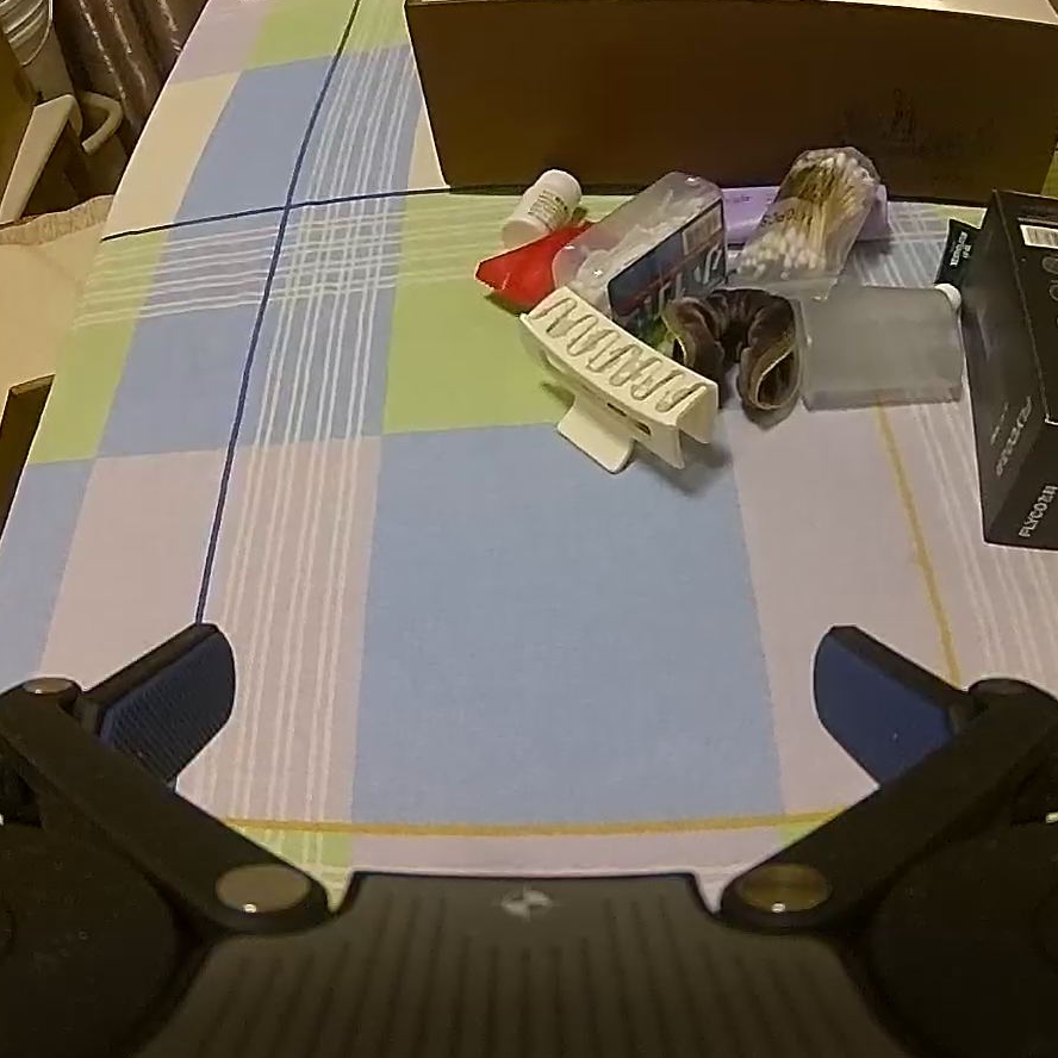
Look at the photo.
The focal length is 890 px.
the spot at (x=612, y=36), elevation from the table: 3.8 inches.
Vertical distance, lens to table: 12.0 inches.
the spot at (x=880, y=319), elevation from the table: 1.1 inches.
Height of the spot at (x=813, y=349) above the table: 1.0 inches.
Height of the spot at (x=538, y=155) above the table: 0.8 inches.
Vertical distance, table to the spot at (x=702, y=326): 1.4 inches.
